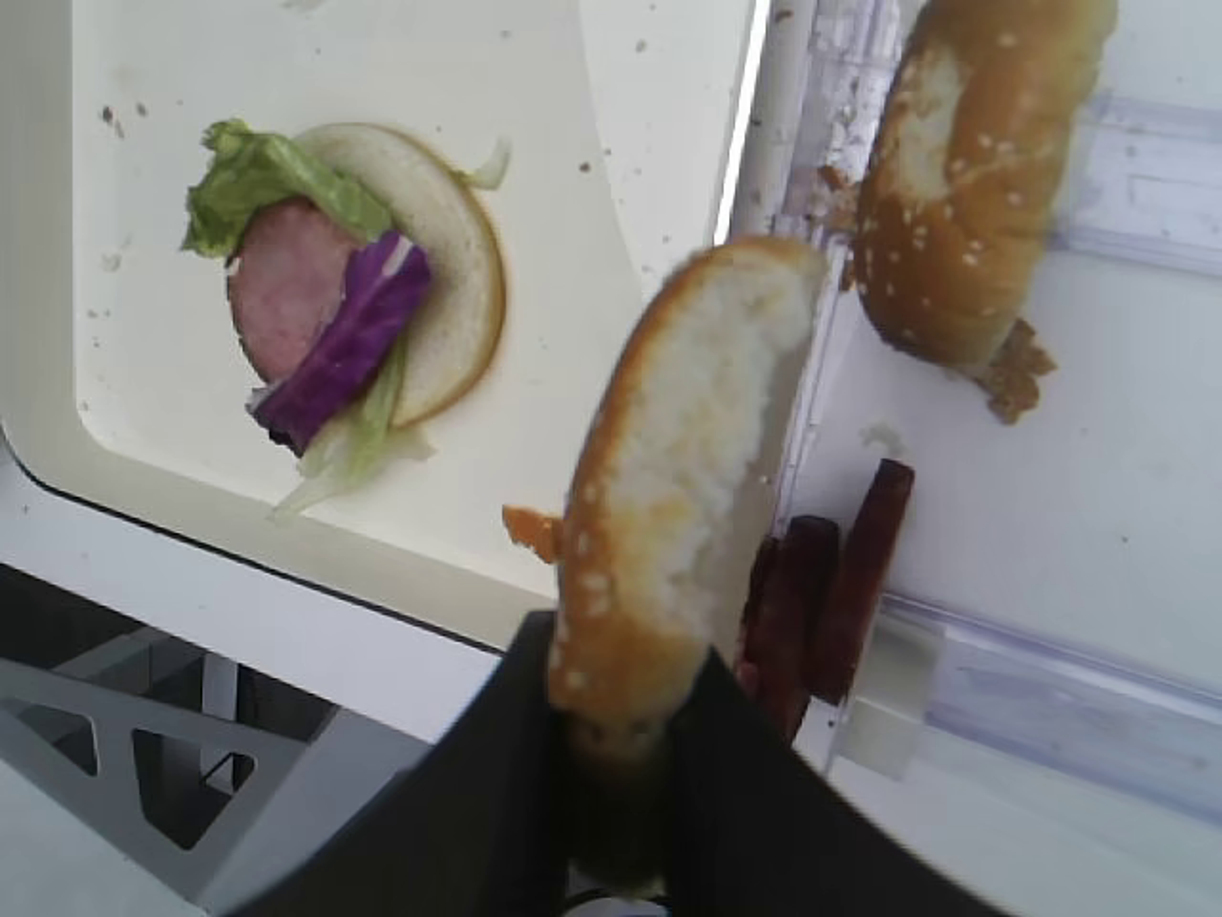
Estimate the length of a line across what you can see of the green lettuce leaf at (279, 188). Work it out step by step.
True size ≈ 4.5 cm
Edges: (191, 188), (363, 188)
Apparent size = 363 - 191 = 172 px
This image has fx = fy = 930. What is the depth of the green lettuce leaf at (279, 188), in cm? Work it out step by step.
Distance from the camera = focal length × true size / apparent size = 930 × 4.5 / 172 = 24.3 cm
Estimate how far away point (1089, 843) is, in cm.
25.1
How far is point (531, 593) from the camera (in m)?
0.297
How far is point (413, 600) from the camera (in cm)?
29.3
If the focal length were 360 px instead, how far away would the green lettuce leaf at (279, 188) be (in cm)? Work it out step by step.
Distance from the camera = focal length × true size / apparent size = 360 × 4.5 / 172 = 9.4 cm
